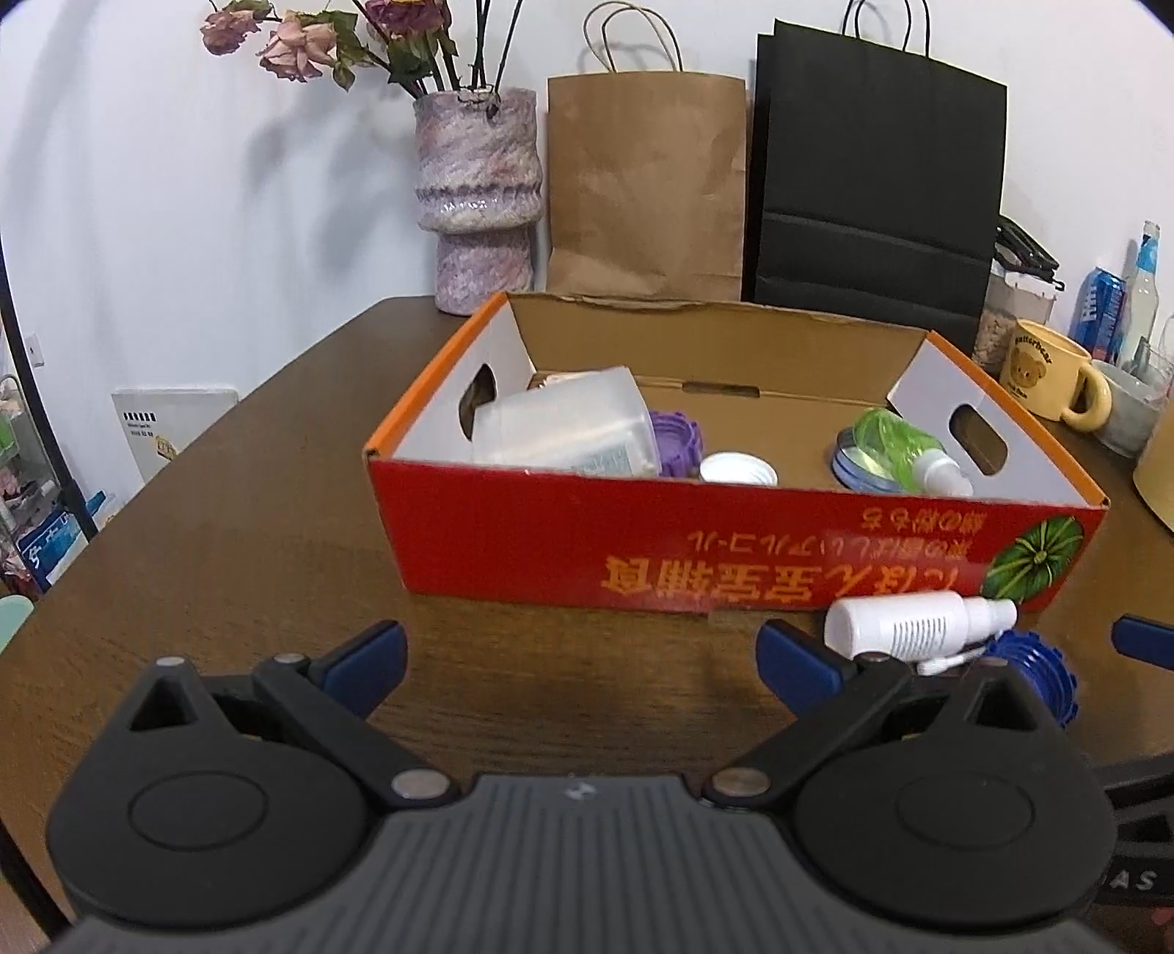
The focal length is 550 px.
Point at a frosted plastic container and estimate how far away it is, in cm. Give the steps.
Pixel: (585, 425)
Edges: (474, 421), (651, 421)
Span in pixels = 651 - 474 = 177 px
Real span ≈ 8.7 cm
Distance from the camera = focal length × real span / span in pixels = 550 × 8.7 / 177 = 27.0 cm
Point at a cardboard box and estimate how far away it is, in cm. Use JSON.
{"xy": [768, 382], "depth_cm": 39.3}
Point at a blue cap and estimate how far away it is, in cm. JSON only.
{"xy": [1025, 650], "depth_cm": 16.5}
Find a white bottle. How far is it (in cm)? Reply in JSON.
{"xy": [915, 627], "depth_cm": 17.9}
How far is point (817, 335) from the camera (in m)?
0.366
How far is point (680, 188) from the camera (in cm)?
48.1
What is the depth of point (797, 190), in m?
0.426
